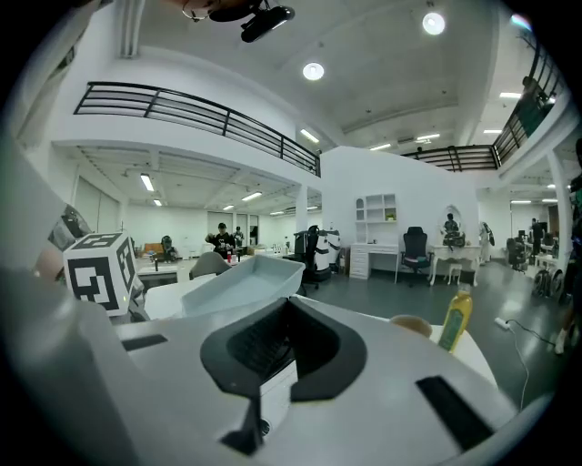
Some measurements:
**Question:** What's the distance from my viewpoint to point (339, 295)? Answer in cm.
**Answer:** Approximately 209.7 cm.

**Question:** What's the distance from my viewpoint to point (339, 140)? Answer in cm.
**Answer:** Approximately 526.8 cm.

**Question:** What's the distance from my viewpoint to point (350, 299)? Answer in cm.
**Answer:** Approximately 191.7 cm.

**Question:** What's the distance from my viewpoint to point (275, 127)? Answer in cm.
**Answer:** Approximately 341.4 cm.

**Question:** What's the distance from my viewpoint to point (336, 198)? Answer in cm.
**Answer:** Approximately 365.4 cm.

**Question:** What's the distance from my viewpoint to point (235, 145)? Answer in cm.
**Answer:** Approximately 246.7 cm.

